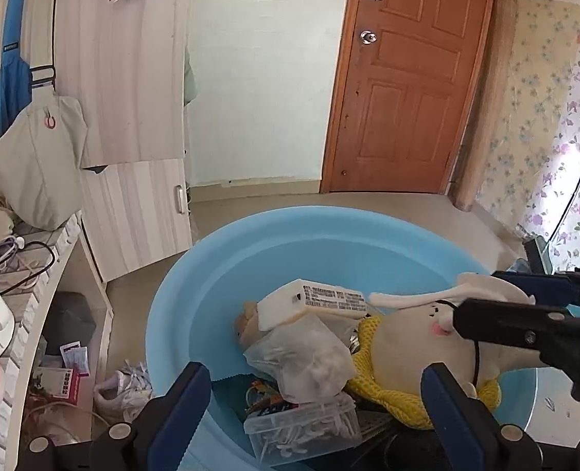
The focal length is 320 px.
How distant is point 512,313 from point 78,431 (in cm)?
86.7

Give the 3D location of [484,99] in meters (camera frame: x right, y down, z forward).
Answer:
(1.097, -0.848, 1.480)

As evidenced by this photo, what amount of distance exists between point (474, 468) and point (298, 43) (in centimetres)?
152.3

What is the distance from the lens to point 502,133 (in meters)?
1.466

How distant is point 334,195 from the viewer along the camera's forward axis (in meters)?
1.722

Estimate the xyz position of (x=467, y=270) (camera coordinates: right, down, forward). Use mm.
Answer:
(147, 25, 233)

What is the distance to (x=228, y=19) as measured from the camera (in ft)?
3.662

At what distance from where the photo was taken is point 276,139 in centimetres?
150.9

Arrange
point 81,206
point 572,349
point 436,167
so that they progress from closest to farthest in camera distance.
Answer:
point 572,349 → point 81,206 → point 436,167

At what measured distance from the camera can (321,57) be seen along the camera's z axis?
1.314 m

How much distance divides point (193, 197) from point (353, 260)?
1375 millimetres

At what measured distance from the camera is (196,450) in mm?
105

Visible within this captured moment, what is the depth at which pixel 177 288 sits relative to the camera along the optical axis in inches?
7.59

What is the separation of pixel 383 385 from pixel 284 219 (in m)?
0.165

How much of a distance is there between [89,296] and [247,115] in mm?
1022

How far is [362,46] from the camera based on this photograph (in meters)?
1.305

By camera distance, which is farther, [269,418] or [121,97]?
[121,97]

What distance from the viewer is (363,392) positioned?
0.146 metres

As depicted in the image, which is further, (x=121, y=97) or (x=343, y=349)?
(x=121, y=97)

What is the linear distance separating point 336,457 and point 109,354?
92.5 cm

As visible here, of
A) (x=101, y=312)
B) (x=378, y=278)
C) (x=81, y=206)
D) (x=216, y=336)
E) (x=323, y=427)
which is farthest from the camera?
(x=101, y=312)

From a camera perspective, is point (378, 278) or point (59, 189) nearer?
point (378, 278)

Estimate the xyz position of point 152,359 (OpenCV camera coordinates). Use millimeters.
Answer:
(-72, 61, 143)
